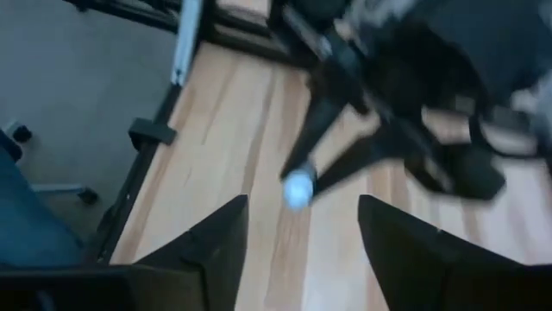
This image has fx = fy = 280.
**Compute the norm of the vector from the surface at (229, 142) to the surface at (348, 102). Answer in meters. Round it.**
They're about 0.28 m apart.

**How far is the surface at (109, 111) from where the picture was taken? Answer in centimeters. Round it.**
Roughly 129 cm from the viewpoint.

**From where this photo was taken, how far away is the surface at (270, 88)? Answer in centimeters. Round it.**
Close to 49 cm.

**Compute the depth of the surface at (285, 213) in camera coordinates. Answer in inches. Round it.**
16 in from the camera.

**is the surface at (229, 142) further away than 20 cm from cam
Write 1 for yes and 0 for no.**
1

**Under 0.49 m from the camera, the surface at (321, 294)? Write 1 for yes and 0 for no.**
1

